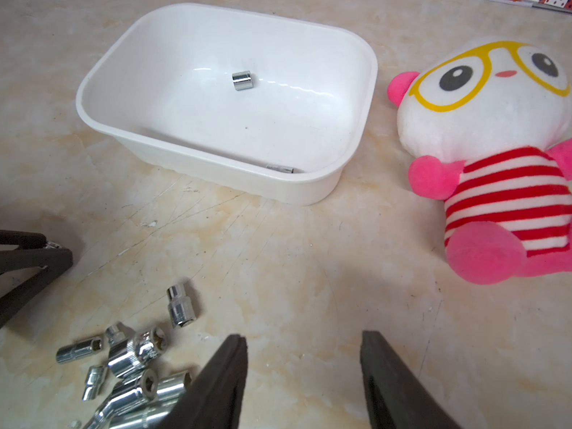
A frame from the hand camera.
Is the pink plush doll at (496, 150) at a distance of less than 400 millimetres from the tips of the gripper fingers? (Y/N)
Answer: Y
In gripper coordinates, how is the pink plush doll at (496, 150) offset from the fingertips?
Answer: right 135 millimetres / up 49 millimetres / forward 108 millimetres
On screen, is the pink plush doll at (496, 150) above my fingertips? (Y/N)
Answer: Y
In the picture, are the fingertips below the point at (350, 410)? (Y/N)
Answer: N
